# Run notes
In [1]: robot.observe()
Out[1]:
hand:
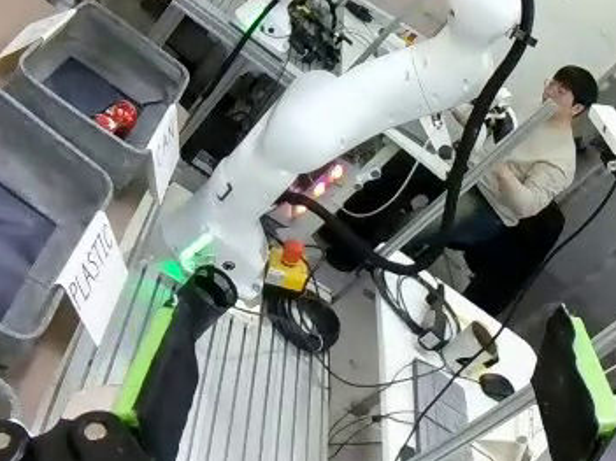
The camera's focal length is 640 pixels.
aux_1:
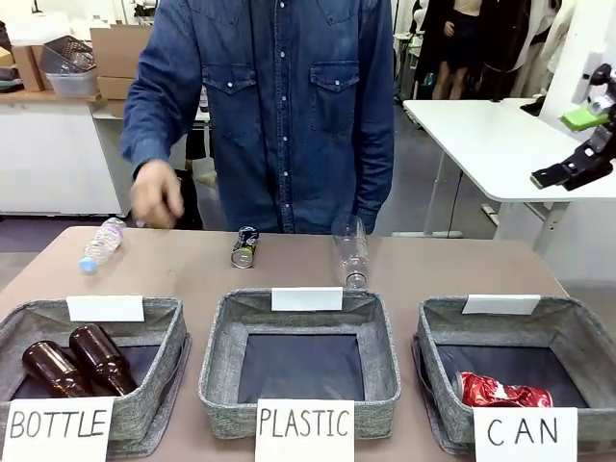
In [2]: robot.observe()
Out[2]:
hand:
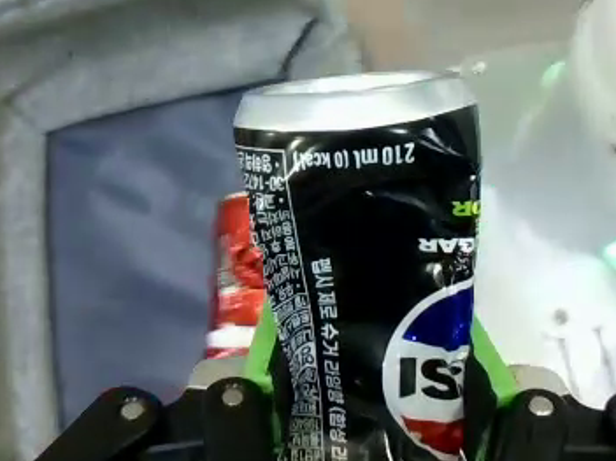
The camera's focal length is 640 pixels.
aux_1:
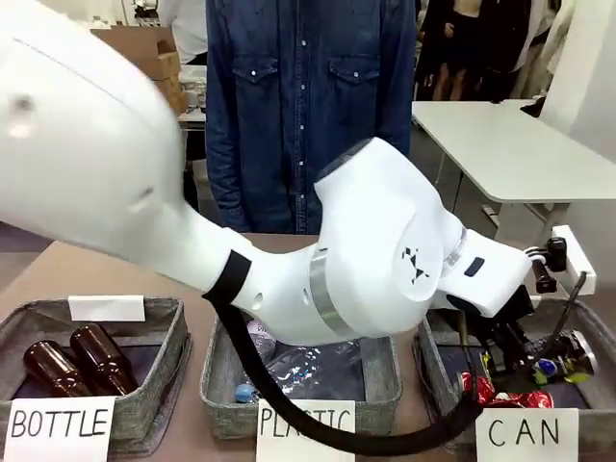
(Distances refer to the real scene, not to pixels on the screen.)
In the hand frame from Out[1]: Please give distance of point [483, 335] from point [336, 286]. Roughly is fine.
0.3 metres
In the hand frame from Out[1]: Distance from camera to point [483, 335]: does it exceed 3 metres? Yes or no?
no
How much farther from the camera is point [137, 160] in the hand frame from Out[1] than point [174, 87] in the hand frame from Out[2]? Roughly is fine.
0.5 metres
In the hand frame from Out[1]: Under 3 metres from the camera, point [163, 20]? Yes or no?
yes
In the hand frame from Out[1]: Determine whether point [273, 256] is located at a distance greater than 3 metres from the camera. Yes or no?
no
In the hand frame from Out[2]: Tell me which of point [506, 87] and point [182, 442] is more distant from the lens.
point [506, 87]
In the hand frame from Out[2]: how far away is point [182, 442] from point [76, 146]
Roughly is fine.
0.3 metres
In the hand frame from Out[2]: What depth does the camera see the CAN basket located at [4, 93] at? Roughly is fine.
0.4 metres
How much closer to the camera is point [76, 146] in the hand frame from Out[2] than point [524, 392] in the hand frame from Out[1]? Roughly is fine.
0.4 metres
